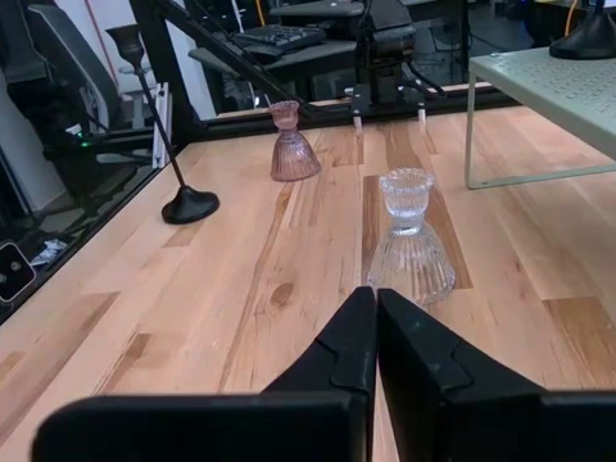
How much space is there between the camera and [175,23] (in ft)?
2.27

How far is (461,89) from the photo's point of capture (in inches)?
29.83

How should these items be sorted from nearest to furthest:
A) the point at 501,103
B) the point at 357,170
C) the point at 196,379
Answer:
1. the point at 196,379
2. the point at 357,170
3. the point at 501,103

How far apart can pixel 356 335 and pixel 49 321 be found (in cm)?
39.2

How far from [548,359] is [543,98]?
6.68 inches

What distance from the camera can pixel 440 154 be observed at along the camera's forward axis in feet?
1.81

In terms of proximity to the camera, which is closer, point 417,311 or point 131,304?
point 417,311

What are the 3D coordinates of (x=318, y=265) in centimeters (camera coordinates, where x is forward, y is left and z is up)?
(38.6, -1.1, -3.1)

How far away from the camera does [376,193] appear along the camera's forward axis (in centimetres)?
48.8

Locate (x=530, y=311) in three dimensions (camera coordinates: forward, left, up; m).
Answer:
(0.289, -0.162, -0.058)

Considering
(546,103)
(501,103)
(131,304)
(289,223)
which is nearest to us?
(546,103)

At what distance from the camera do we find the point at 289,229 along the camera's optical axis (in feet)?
1.48

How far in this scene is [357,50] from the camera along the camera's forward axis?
2.242 feet

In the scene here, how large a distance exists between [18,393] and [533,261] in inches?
16.04

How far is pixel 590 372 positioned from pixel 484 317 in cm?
7.3

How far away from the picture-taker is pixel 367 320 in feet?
0.27

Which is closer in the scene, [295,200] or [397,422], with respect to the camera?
[397,422]

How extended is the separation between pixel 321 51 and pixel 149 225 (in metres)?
0.83

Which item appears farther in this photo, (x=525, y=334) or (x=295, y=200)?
(x=295, y=200)

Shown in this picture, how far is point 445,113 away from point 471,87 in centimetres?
29.9

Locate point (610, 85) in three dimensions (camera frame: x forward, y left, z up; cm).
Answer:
(26.2, -20.2, 9.8)

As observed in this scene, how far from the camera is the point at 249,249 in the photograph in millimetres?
429

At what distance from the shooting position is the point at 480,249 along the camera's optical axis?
362mm
